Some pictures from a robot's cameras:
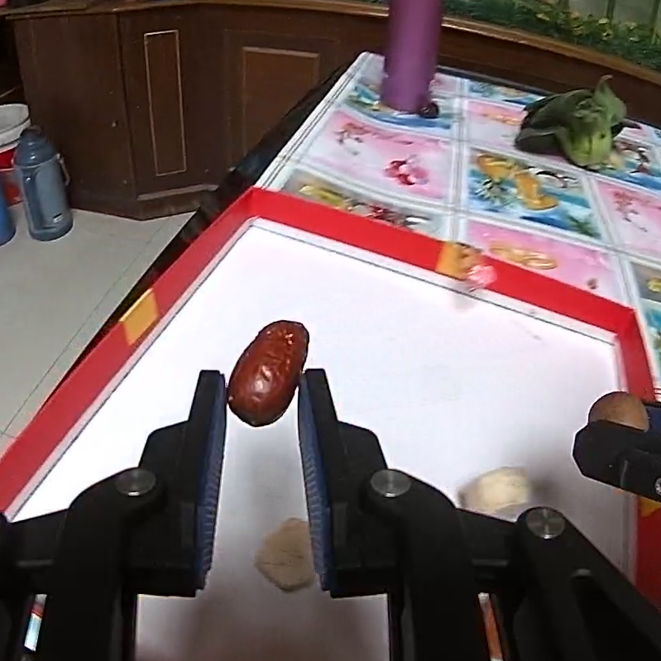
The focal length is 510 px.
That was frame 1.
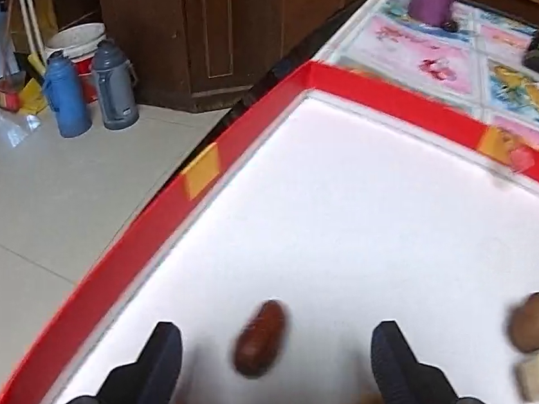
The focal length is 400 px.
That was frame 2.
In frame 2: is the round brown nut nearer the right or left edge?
right

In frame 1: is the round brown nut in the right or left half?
right

